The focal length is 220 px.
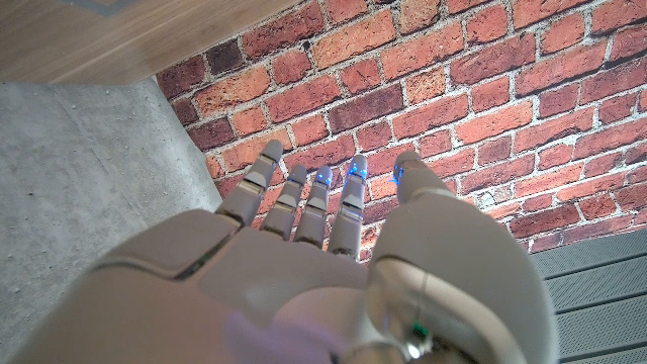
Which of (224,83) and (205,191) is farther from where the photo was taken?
(205,191)

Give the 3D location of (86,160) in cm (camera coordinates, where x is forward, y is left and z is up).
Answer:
(42.7, 45.7, 5.2)

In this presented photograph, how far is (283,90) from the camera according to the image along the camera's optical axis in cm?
54.3

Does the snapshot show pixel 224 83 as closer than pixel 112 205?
No

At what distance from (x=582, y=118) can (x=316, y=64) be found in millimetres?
672

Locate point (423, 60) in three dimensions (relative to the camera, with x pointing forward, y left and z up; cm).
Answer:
(51.4, -21.8, 27.4)

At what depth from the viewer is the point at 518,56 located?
0.509 meters

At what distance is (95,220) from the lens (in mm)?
414

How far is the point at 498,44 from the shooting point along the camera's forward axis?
0.502 m

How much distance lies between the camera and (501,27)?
0.490m

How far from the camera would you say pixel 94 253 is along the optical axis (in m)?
0.398

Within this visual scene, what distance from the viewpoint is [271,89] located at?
1.781 feet

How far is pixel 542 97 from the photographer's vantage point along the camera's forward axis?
1.776 ft

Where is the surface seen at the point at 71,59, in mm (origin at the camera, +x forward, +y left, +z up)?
(351, 400, 188)

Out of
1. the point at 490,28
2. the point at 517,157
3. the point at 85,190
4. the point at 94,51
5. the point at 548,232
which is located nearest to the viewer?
the point at 94,51

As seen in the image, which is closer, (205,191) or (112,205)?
(112,205)

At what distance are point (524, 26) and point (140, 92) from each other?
926 millimetres

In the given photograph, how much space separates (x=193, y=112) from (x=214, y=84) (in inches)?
3.48

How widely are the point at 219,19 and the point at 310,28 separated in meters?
0.187

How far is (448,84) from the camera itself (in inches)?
20.94

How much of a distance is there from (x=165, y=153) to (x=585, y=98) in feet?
3.520

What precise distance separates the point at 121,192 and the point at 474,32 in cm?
82.2

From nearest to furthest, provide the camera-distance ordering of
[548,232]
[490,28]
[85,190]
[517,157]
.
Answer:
[85,190]
[490,28]
[517,157]
[548,232]
